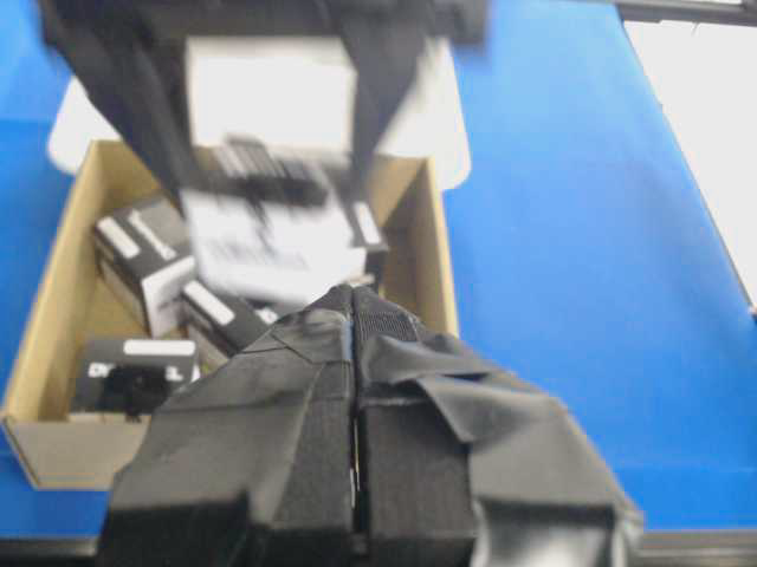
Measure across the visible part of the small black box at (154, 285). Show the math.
True size ~ 8.0 cm
Edge pixels: (128, 206), (170, 330)
Size in the image = sqrt((170 - 128)**2 + (330 - 206)**2) = 131 px
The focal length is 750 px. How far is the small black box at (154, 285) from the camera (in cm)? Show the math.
Depth = focal length * true size / size in the image = 750 * 8.0 / 131 = 45.8 cm
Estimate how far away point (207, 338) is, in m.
0.43
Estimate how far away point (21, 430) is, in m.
0.35
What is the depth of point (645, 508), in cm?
42.2
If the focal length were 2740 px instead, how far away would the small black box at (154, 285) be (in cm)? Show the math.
Depth = focal length * true size / size in the image = 2740 * 8.0 / 131 = 167.3 cm
